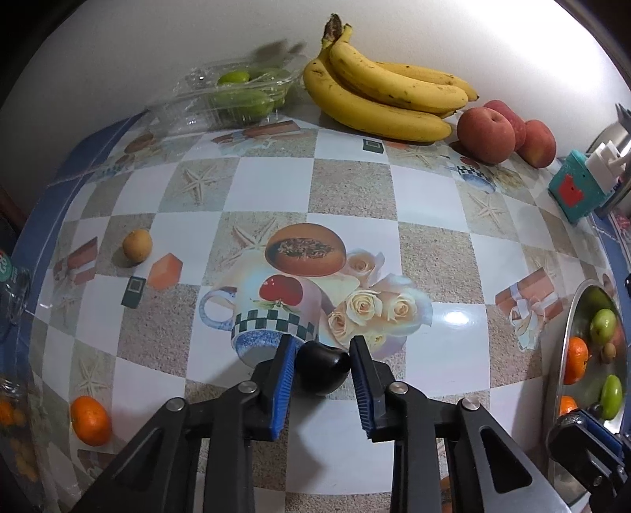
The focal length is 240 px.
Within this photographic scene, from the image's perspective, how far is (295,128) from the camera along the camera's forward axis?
0.726 feet

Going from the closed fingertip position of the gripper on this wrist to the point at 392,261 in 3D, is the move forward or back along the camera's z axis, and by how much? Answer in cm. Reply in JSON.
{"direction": "forward", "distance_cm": 2.9}

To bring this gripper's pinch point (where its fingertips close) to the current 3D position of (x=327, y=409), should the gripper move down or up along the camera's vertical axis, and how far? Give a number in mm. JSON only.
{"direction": "down", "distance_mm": 39}

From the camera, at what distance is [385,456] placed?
0.359ft

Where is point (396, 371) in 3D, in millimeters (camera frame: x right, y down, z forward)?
(45, 56, 131)

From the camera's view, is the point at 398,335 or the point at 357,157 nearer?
the point at 398,335

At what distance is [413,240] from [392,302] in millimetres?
52

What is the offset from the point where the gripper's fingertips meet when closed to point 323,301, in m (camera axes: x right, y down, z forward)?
(0.003, -0.020, 0.016)

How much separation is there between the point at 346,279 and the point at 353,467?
117mm

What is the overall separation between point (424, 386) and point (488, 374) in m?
0.053

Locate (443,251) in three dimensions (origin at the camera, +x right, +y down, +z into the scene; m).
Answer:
(0.092, -0.019, 0.163)

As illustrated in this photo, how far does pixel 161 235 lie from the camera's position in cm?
16.3

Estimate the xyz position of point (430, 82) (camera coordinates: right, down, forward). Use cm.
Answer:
(11.8, -20.7, 17.4)

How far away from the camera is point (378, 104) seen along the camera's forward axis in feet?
0.635

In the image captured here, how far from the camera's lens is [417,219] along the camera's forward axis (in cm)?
17.4

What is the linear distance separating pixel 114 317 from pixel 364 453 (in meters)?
0.199

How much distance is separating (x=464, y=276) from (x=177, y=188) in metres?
0.250

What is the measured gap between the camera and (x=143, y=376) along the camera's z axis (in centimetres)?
12.2

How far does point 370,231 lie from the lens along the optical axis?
0.168m

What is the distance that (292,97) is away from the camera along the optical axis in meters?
0.229

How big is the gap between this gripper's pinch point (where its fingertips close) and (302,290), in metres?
0.035

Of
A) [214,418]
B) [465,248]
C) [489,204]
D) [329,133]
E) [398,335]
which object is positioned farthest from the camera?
[329,133]

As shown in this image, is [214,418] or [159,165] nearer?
[214,418]

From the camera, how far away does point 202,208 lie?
0.174m

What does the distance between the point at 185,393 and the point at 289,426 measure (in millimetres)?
67

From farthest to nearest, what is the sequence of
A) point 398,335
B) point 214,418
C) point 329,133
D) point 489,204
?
point 329,133 → point 489,204 → point 398,335 → point 214,418

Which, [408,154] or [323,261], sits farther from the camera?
[408,154]
